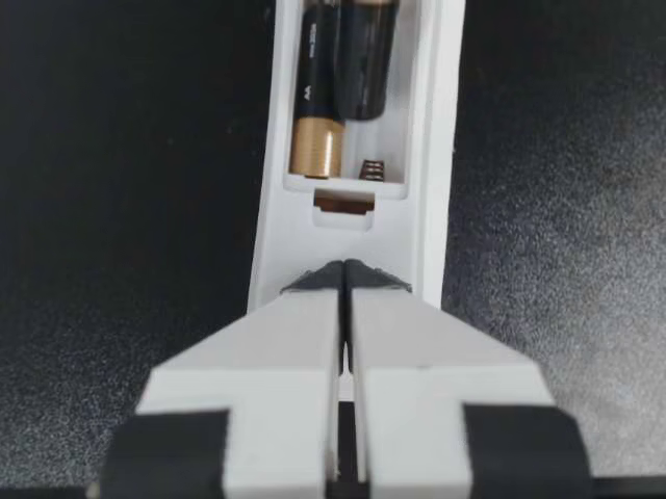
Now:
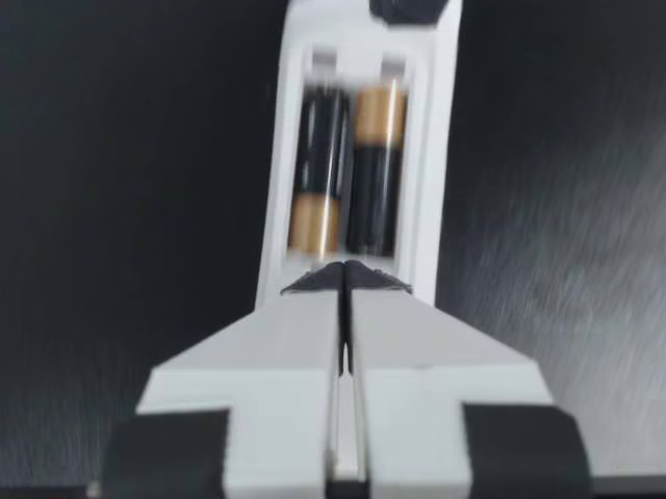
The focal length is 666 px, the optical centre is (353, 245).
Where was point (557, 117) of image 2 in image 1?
[577, 32]
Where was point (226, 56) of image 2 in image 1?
out of view
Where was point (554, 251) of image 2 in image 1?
[574, 175]
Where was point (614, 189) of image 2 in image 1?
[639, 109]
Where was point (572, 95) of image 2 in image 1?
[594, 6]
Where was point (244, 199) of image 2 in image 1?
[242, 123]
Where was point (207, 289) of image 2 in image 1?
[205, 220]
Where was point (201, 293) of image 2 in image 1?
[199, 224]
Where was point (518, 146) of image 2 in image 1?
[536, 63]
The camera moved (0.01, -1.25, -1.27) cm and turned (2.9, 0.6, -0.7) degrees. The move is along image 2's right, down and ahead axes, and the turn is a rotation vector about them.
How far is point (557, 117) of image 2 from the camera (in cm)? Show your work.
In image 1: (577, 32)
Lens distortion: small
With the camera's turn undone = (577, 32) rotated by (-2.9, -0.6, 0.7) degrees = (568, 72)
Disparity in y = 72 - 117 = -45 px
Pixels from centre = 72 - 245 = -173 px
Depth = (focal length * move down - pixels from centre * move ahead) / disparity = (666 * (-1.25) - (-173) * (-1.27)) / (-45) = (-832.5 - 219.71) / (-45) = -1052.21 / (-45) = 23.4 cm
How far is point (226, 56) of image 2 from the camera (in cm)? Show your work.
In image 1: out of view, so can't triangulate
Depth: about 22.3 cm
